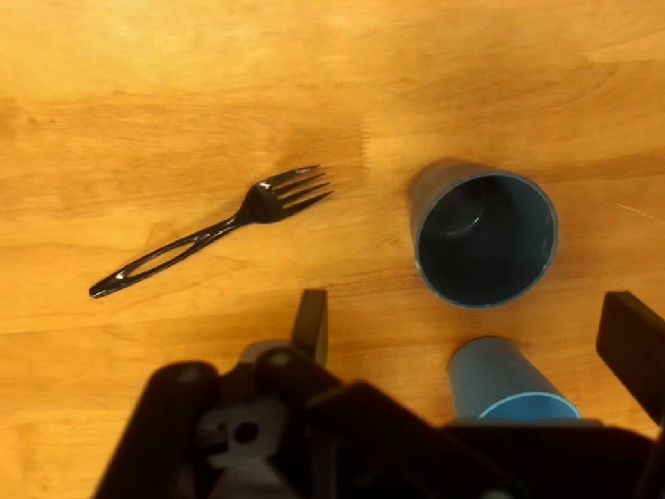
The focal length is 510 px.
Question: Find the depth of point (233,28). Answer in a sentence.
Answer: Its depth is about 29.9cm.

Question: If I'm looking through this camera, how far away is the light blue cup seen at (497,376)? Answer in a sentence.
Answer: The camera is 32.3cm from the light blue cup seen at (497,376).

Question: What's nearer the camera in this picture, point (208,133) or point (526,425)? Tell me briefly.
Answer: Looks like point (526,425).

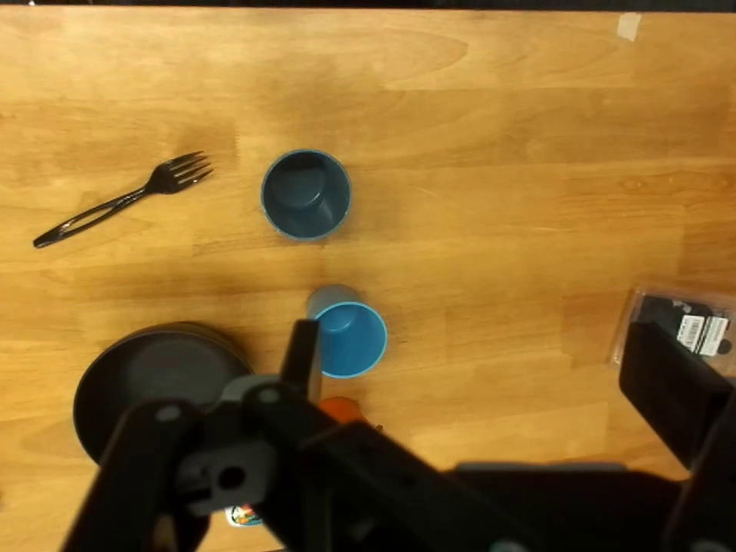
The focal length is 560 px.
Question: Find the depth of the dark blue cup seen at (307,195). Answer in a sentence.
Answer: Its depth is about 55.2cm.

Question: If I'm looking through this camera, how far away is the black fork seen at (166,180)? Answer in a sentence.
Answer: The camera is 51.8cm from the black fork seen at (166,180).

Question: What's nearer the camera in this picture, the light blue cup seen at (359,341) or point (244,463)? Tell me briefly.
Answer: Looks like point (244,463).

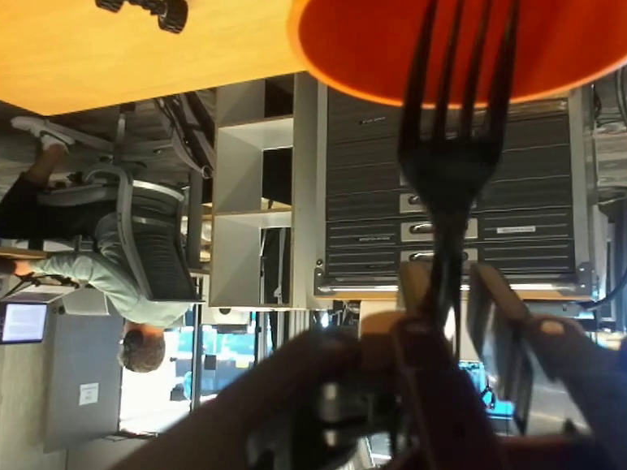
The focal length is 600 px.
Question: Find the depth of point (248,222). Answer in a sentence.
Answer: Its depth is about 194.9cm.

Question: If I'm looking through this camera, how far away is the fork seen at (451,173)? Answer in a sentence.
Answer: The camera is 14.1cm from the fork seen at (451,173).

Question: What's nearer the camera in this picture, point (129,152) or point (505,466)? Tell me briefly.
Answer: Looks like point (505,466).

